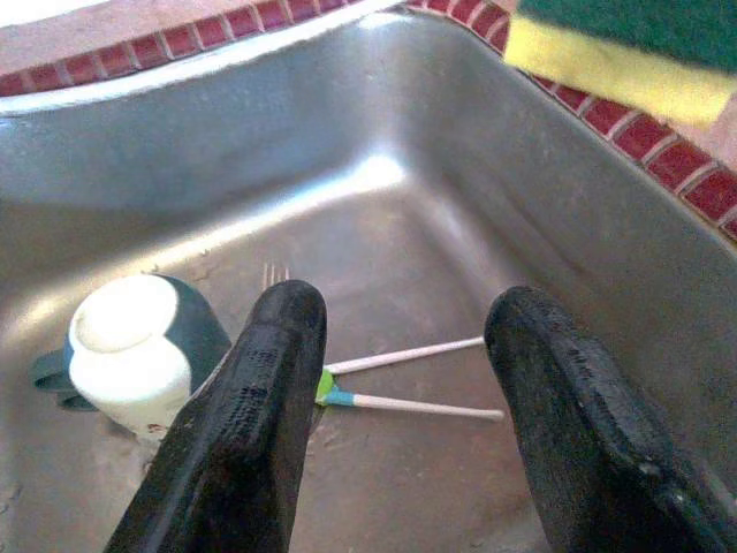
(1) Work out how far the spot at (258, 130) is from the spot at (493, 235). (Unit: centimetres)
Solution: Estimated: 17.8 centimetres.
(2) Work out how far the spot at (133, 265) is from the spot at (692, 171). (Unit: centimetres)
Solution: Estimated: 34.4 centimetres.
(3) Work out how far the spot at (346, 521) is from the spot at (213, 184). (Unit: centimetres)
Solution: Estimated: 23.8 centimetres.
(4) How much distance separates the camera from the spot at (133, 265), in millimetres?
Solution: It's 341 millimetres away.
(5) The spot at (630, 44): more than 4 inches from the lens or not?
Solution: Yep.
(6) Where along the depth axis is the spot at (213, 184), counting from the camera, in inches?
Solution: Close to 13.2 inches.
